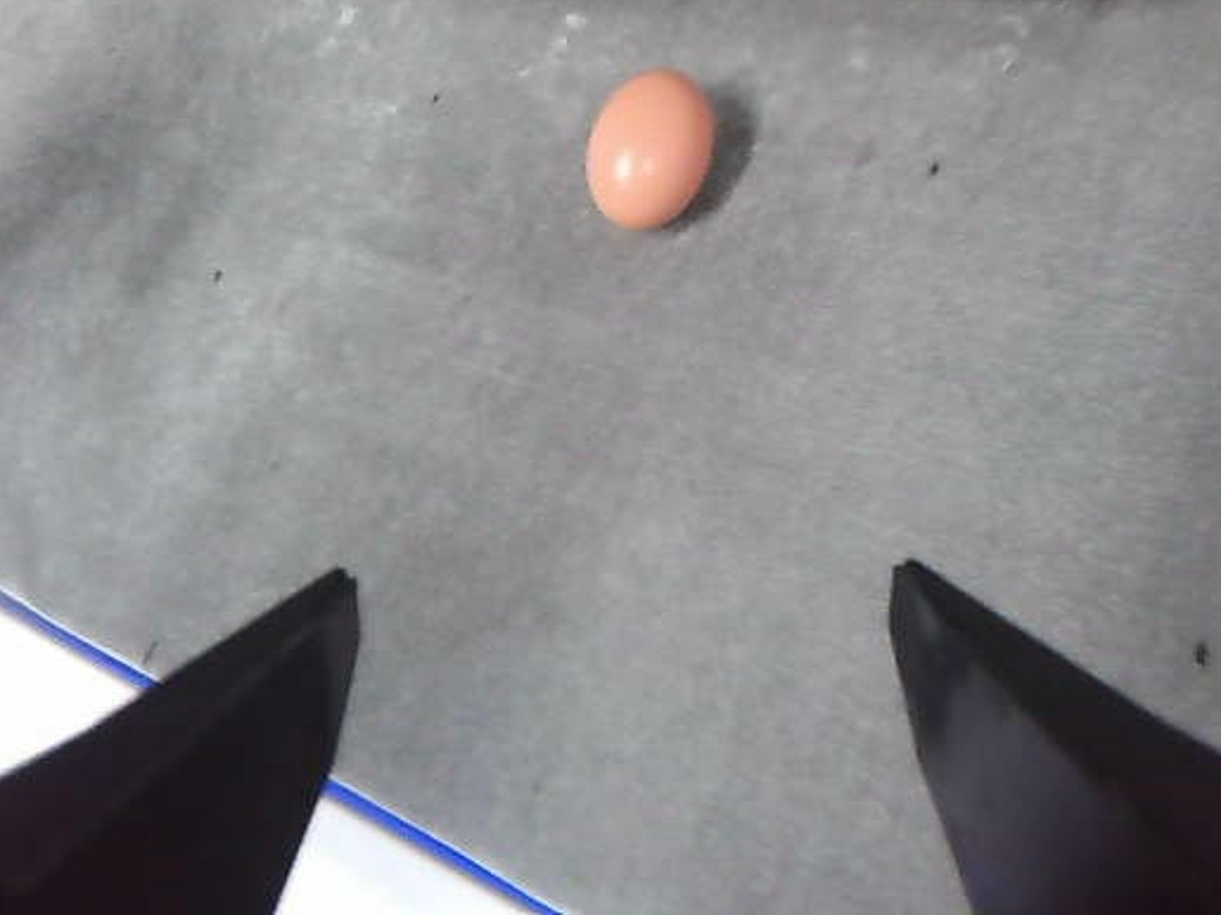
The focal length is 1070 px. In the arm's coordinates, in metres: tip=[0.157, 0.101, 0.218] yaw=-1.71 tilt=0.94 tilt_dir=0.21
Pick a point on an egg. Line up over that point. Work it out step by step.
Egg: pixel (655, 131)
Going straight down, the gripper lands at: (937, 782)
Error right in the picture ~ -0.060 m
Error up in the picture ~ 0.202 m
Picture right, in the arm's axes = (cos(yaw), sin(yaw)) = (cos(-1.71), sin(-1.71)) = (-0.139, -0.990)
Picture up, in the arm's axes = (-sin(yaw), cos(yaw)) = (0.990, -0.139)
Move = error right * picture right + error up * picture up = -0.060 * (-0.139, -0.990) + 0.202 * (0.990, -0.139) = (0.208, 0.031) m
Goal = tip + move = (0.157, 0.101) + (0.208, 0.031) = (0.365, 0.132) m
Length of the move = sqrt(0.208**2 + 0.031**2) = 0.210 m
Lined up to begin with (within 0.02 m)? 0.210 >= 0.02, so no
